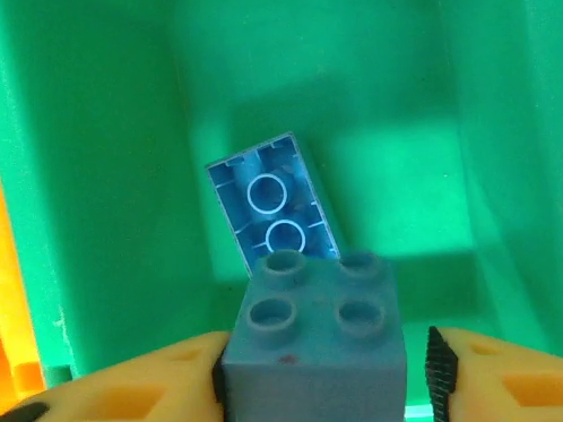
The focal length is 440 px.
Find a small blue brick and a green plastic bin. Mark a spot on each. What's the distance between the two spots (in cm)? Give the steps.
Small blue brick: at (314, 360), depth ~ 7.8 cm
Green plastic bin: at (146, 43), depth ~ 14.7 cm
Offset in the image plane ~ 9.7 cm
Depth offset = 14.7 - 7.8 = 6.9 cm
Distance = sqrt(offset in the image plane**2 + depth offset**2) = sqrt(9.7**2 + 6.9**2) = 11.9 cm
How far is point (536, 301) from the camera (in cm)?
10.3
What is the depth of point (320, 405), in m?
0.08
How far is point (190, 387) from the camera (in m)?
0.07
